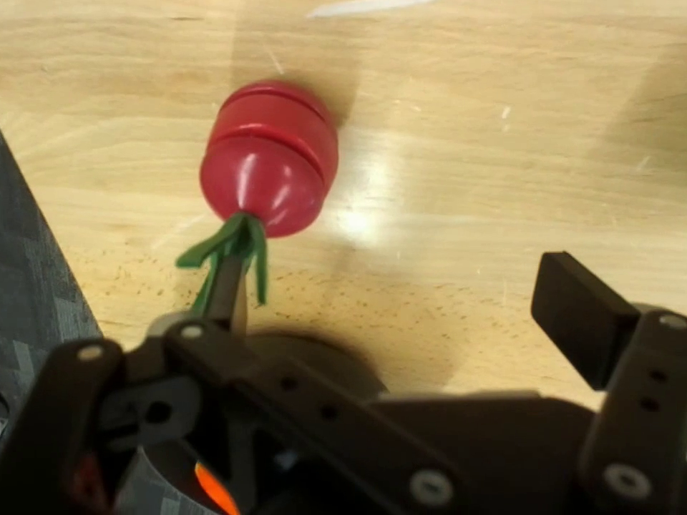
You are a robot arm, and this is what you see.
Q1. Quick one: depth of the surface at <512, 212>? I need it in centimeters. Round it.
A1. 23

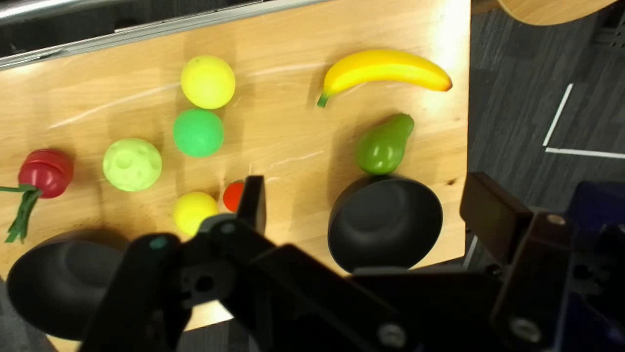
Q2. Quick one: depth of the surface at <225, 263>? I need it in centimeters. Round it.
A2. 11

